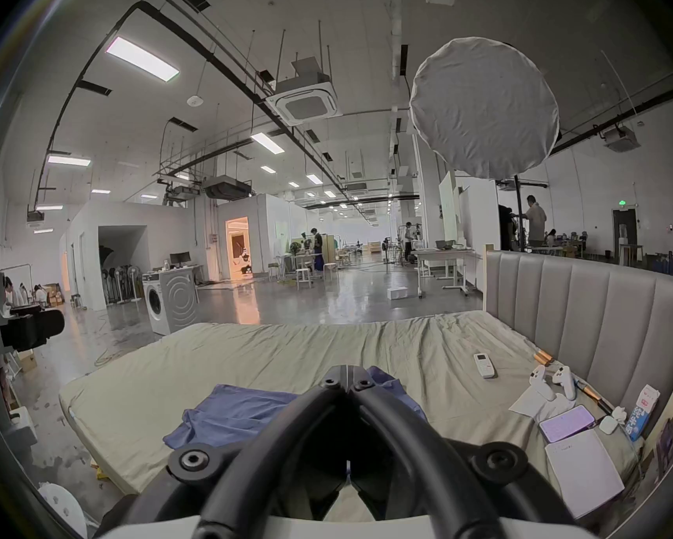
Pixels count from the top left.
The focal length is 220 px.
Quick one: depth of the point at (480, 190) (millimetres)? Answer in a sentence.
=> The estimated depth of the point at (480, 190) from the camera is 2677 mm.
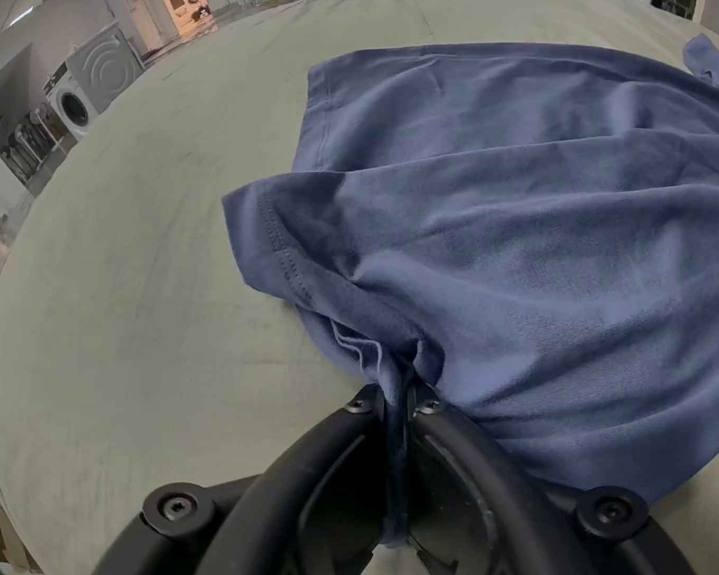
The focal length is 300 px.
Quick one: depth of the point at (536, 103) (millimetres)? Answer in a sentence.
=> The estimated depth of the point at (536, 103) from the camera is 135 mm.
